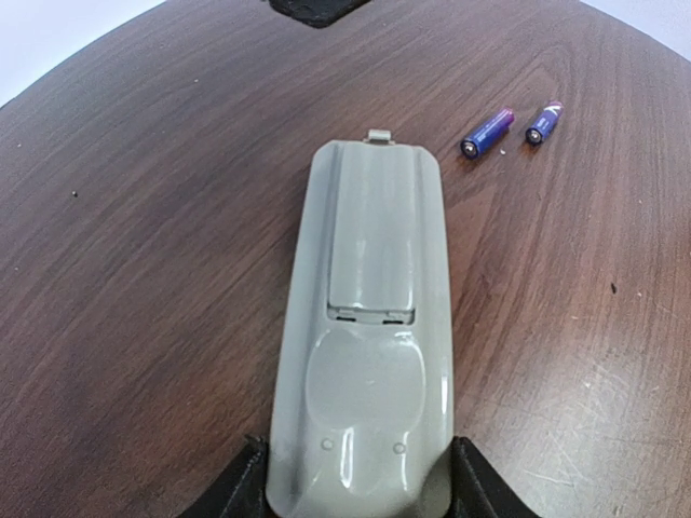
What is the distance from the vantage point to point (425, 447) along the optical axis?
0.269 feet

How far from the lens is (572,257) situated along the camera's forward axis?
132mm

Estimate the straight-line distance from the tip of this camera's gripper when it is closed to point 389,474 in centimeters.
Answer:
1.8

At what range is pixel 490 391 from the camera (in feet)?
0.350

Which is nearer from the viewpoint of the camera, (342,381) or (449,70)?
(342,381)

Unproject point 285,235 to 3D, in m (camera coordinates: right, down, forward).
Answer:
(-0.026, -0.013, 0.137)

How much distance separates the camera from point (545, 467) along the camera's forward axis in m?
0.093

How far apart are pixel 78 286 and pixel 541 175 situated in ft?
0.713

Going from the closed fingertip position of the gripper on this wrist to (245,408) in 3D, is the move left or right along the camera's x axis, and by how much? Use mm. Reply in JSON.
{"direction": "left", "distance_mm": 35}

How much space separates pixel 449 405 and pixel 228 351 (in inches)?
2.83

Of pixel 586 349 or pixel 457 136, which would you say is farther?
pixel 457 136

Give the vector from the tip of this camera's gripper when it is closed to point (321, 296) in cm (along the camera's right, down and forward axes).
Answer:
(-1.0, -4.6, 0.7)

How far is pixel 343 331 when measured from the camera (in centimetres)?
9.4

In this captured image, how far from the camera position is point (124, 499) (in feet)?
0.282

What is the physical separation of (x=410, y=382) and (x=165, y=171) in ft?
0.487

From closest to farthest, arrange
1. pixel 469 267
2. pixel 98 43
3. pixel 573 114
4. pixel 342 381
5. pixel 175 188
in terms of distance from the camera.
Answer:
pixel 342 381, pixel 469 267, pixel 175 188, pixel 573 114, pixel 98 43

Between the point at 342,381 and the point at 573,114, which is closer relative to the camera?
the point at 342,381

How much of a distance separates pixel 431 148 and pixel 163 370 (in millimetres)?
147

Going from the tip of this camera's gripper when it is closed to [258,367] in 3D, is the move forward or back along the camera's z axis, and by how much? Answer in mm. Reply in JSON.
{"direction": "forward", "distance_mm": 18}

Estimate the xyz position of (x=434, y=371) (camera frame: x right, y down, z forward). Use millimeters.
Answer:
(21, 27, 92)

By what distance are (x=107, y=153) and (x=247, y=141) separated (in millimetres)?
89

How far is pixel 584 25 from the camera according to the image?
11.35 inches

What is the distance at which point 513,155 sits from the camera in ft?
0.530

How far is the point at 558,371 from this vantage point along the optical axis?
109 millimetres

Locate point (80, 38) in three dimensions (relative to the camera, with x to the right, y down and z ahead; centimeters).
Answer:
(-31.2, -26.4, 27.3)

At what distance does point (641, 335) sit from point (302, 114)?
0.620 feet

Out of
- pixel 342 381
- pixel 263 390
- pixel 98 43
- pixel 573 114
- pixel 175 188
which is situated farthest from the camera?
pixel 98 43
